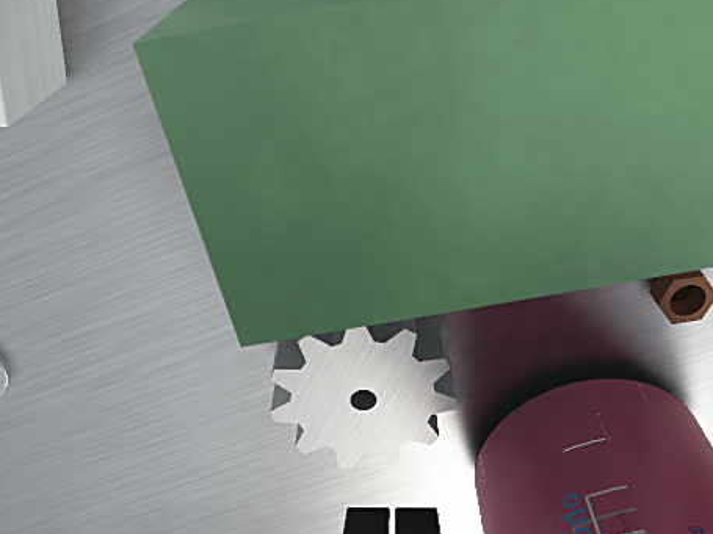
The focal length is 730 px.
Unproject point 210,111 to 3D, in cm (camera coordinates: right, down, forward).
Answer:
(-1.8, -1.9, 9.4)

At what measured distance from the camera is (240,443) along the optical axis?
0.20 meters

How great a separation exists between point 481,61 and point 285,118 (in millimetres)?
26

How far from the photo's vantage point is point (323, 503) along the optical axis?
0.21 metres

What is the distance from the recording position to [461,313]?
0.18 meters

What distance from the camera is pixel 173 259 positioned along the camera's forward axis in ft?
0.58

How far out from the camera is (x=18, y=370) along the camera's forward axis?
192mm

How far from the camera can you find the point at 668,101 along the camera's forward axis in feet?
0.30

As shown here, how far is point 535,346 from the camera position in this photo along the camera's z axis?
187mm

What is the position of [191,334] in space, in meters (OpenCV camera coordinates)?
(-0.041, 0.017, 0.186)

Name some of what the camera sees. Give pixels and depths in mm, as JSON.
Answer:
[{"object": "gear", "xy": [365, 367], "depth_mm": 165}, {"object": "nut", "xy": [687, 304], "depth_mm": 177}, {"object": "block", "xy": [511, 113], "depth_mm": 94}]

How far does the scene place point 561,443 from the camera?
0.561 ft
